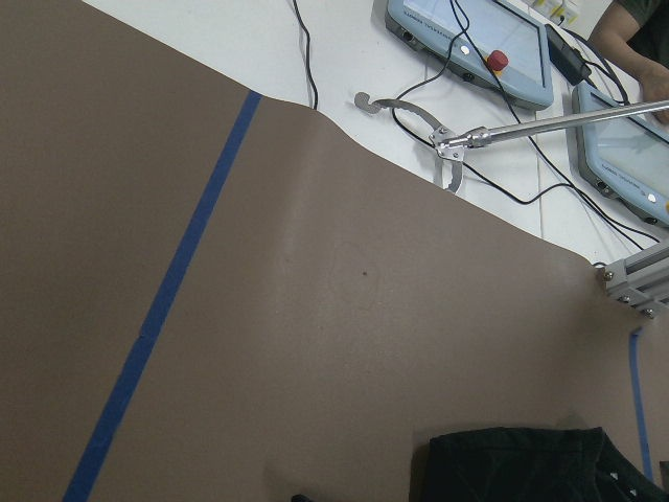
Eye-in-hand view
How far is the spot at <296, 424> from me, looking through this camera in m? Digits only.
Answer:
0.282
is the spot at <87, 432> closer than 0.4 meters to the camera
True or false?
Answer:
True.
The spot at <93, 195> and the spot at <644, 99>: which is further from the camera?
Answer:
spot at <644, 99>
Which is at less depth: the spot at <418, 339> or the spot at <71, 277>?
Answer:
spot at <71, 277>
Depth estimate for the spot at <627, 263>, please. (Unit: m) Digits only.
Answer:
0.454
